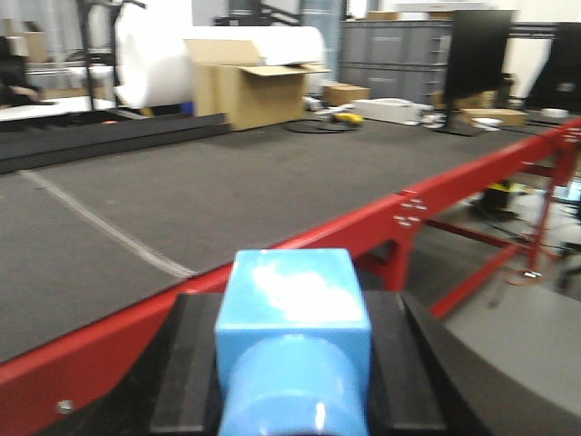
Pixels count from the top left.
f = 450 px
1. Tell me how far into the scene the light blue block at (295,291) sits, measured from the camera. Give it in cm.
10.2 cm
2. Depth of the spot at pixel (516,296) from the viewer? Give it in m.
1.974 m
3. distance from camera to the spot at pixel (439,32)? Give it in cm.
209.8 cm
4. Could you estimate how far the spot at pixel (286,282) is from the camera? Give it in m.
0.104 m
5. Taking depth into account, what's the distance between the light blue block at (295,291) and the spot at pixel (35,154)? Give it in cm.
141.1 cm
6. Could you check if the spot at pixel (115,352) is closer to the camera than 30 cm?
no
